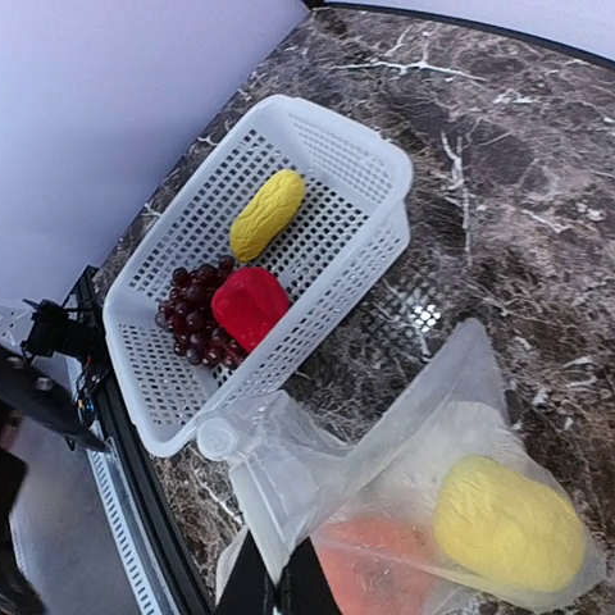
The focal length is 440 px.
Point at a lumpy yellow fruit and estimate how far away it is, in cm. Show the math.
Pixel: (276, 204)
Edge pixels: (233, 251), (300, 175)
Span in the image = sqrt((300 - 233)^2 + (251 - 175)^2) = 101 px
True span ≈ 11.8 cm
Distance from the camera = focal length * true span / span in the image = 440 * 11.8 / 101 = 51.4 cm
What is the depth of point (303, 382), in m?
0.43
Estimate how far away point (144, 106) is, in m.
0.71
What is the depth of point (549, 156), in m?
0.34
